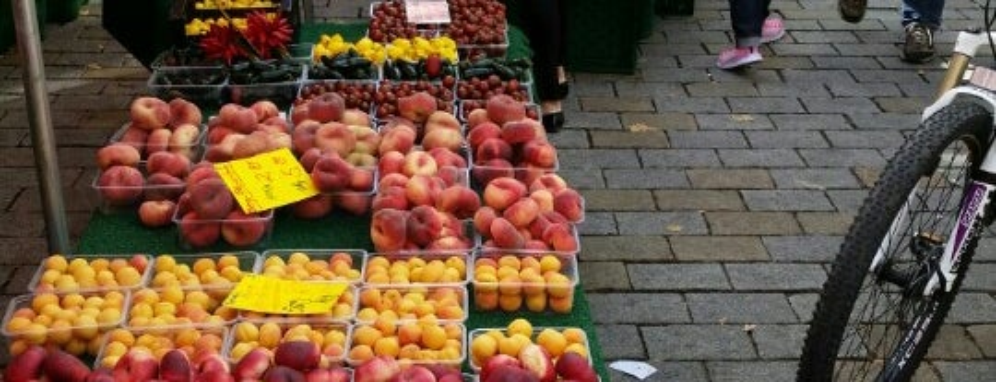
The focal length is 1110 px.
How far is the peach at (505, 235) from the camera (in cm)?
269.3
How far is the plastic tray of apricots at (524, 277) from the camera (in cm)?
254.5
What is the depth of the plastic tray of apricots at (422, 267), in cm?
261.3
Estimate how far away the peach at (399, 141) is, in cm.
318.0
